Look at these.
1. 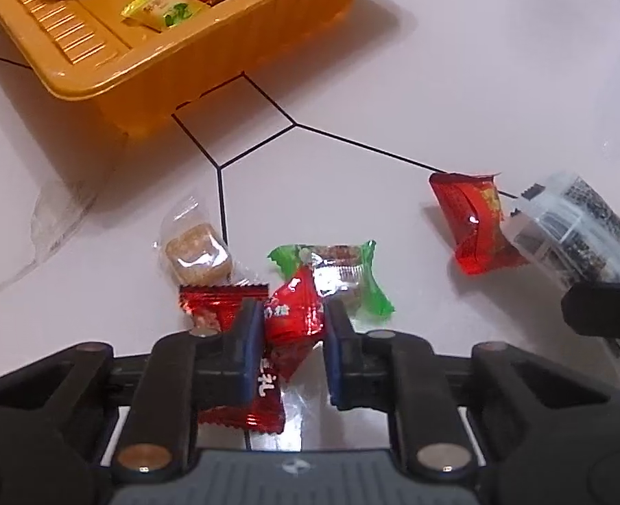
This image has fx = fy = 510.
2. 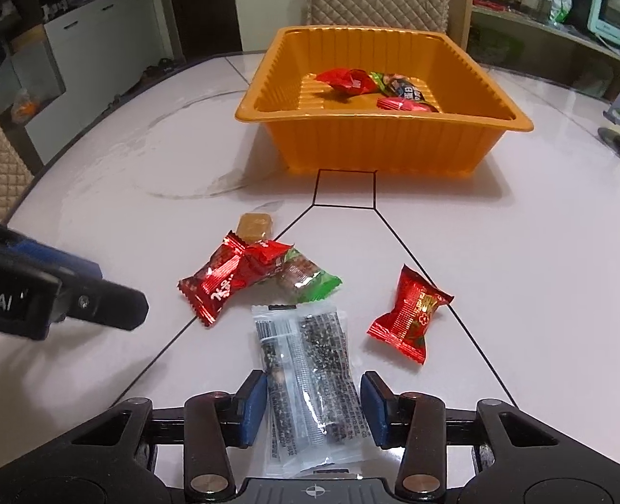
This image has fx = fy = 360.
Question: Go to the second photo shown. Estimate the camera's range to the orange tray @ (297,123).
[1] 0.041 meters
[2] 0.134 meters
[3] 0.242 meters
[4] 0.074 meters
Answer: [3] 0.242 meters

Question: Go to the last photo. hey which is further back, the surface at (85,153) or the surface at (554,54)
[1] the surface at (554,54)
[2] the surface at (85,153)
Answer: [1] the surface at (554,54)

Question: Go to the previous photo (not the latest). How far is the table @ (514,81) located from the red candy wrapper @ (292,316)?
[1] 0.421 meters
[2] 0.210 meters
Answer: [2] 0.210 meters

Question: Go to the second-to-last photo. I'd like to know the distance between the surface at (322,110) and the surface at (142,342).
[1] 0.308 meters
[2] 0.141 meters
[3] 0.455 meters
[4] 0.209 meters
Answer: [2] 0.141 meters

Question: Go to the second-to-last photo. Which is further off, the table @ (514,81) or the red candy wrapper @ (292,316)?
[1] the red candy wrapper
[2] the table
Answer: [2] the table

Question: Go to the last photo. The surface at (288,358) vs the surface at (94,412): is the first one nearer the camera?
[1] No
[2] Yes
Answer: [2] Yes

